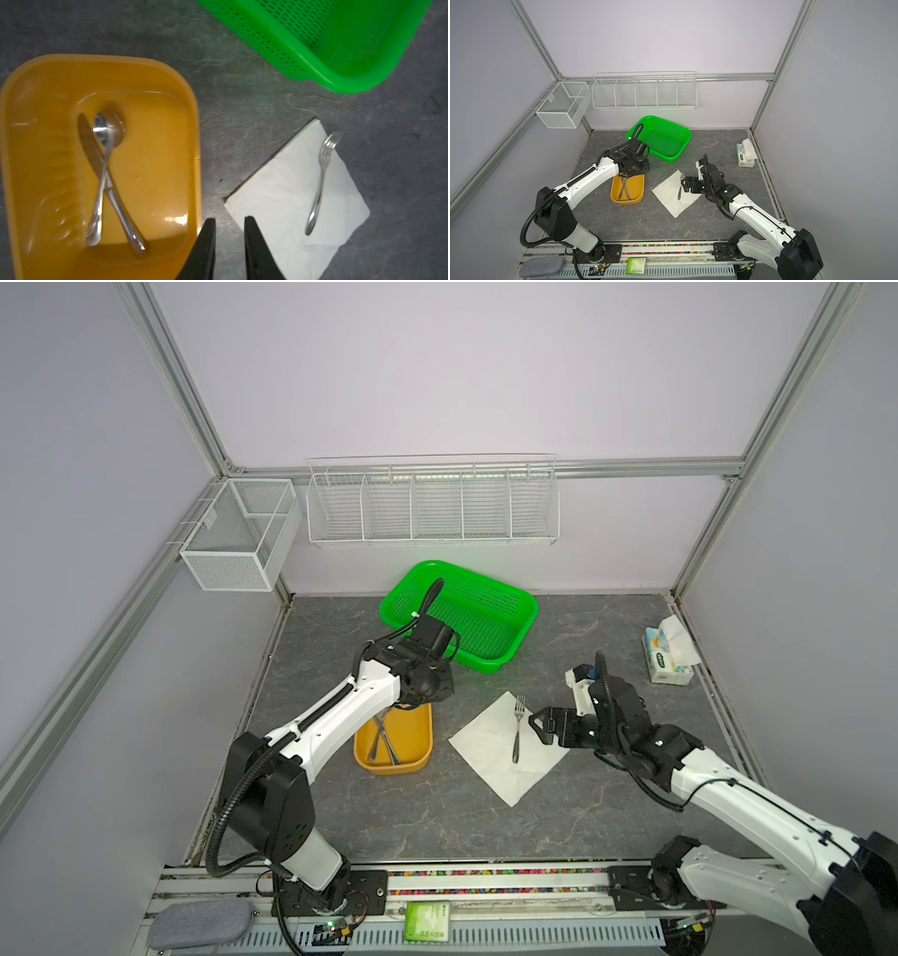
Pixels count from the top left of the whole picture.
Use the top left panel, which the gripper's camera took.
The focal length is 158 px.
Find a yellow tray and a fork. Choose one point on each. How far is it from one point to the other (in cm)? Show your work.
Yellow tray: pixel (158, 116), depth ~ 21.1 cm
Fork: pixel (325, 161), depth ~ 26.0 cm
Offset across the image ~ 26.3 cm
Depth offset = 26.0 - 21.1 = 4.9 cm
Total distance = sqrt(offset across the image**2 + depth offset**2) = sqrt(26.3**2 + 4.9**2) = 26.8 cm
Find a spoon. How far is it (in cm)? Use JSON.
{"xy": [107, 136], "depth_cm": 19.1}
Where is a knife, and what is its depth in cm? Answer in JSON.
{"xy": [88, 142], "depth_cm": 19.7}
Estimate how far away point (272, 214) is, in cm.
24.9
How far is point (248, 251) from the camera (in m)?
0.076
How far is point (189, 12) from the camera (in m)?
0.214
